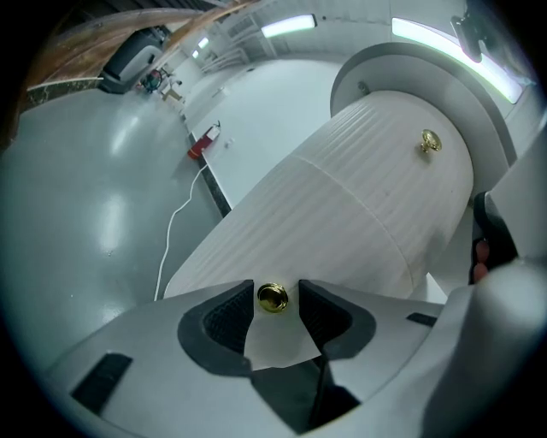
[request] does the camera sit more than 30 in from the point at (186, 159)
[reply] yes
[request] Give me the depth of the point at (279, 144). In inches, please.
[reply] 35.1 in
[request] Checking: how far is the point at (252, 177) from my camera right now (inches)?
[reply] 35.6 in
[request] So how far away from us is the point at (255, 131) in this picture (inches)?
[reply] 40.7 in
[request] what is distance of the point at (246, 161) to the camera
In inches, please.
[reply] 38.2 in
